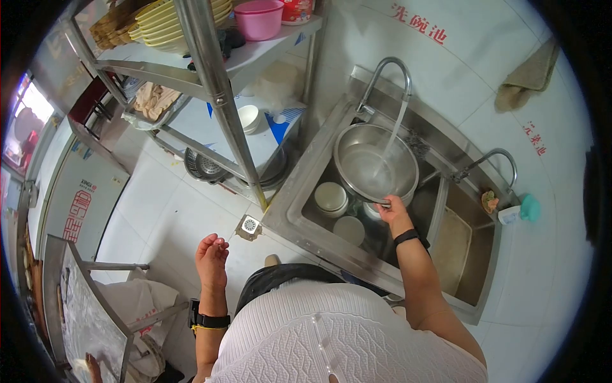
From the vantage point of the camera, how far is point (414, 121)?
560 millimetres

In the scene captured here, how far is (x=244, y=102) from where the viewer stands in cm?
82.2

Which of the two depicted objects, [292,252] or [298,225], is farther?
[292,252]

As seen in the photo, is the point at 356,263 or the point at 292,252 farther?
the point at 292,252

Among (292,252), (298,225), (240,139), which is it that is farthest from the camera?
(292,252)

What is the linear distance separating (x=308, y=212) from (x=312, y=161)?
0.287 metres

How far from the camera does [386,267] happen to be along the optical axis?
601 mm

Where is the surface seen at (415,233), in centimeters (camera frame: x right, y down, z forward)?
(27.4, 8.7, 39.8)

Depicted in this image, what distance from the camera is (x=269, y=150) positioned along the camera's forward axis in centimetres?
75.5

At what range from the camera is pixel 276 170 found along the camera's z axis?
1075 millimetres

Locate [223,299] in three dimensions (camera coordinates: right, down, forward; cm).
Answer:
(-15.6, 21.2, 34.0)

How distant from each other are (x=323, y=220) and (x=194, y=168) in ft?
2.828

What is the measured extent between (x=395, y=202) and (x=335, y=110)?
0.375 meters

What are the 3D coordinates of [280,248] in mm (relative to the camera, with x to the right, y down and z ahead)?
(-125, 345, 1275)

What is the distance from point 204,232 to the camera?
1241mm

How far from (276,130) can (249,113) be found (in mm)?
151

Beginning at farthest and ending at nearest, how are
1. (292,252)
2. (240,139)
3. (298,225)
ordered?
1. (292,252)
2. (298,225)
3. (240,139)

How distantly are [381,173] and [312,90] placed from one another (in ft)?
1.522

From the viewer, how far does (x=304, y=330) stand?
19.0cm

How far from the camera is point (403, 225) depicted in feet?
1.401

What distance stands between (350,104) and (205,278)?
0.709 meters

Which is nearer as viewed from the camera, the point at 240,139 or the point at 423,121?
the point at 240,139

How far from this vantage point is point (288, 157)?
3.659ft
